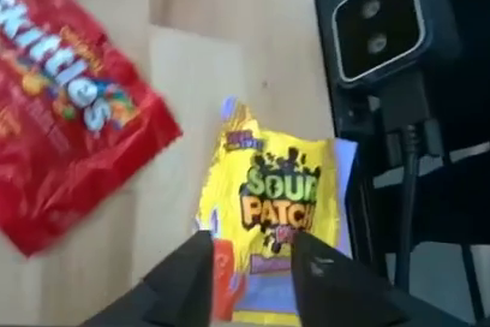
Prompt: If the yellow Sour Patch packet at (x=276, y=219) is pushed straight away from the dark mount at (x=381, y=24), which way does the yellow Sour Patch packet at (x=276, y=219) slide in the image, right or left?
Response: left

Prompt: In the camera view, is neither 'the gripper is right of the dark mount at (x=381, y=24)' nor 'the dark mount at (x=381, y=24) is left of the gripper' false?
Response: no

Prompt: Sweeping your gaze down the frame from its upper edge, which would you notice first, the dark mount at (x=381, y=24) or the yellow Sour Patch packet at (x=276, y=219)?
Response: the dark mount

